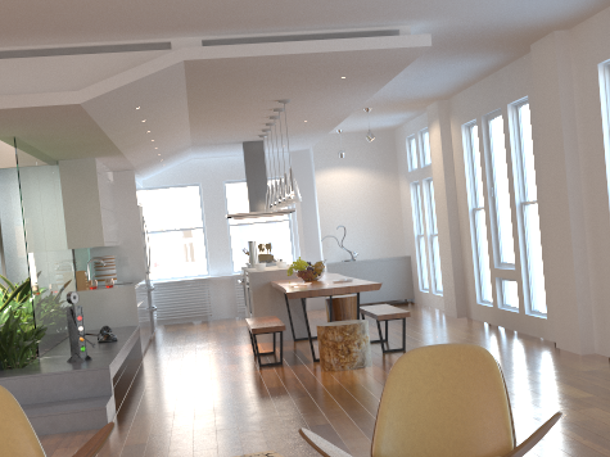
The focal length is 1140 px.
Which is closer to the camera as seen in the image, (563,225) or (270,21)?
(270,21)

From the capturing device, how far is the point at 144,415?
8537 millimetres

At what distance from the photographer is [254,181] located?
51.2 feet

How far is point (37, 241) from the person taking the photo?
1075cm

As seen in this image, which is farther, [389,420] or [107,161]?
[107,161]

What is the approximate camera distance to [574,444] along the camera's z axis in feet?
19.0

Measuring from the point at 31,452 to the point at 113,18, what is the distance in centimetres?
353

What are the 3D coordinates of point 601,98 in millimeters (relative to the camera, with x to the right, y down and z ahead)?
(2303, -1019, 8713)

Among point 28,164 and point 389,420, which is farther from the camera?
point 28,164

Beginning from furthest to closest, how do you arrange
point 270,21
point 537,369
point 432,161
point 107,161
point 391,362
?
point 432,161
point 107,161
point 391,362
point 537,369
point 270,21

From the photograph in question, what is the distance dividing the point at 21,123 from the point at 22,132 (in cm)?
67

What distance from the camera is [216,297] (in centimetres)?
1820

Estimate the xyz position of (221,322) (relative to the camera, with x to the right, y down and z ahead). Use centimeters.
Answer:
(-124, 142, 1732)

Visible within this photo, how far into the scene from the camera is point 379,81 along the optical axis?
1031 cm

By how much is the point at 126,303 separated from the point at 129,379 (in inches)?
83.4

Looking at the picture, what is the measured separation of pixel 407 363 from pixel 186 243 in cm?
1397

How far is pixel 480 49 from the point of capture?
10.0 meters

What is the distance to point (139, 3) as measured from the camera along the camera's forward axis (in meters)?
7.15

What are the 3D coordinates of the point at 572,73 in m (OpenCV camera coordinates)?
(2.21, -1.29, 9.33)

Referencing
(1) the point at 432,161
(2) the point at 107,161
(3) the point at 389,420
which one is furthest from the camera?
(1) the point at 432,161

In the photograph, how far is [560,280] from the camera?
9.71 meters

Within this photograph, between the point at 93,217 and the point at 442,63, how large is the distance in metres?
4.49

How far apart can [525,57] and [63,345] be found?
16.9ft
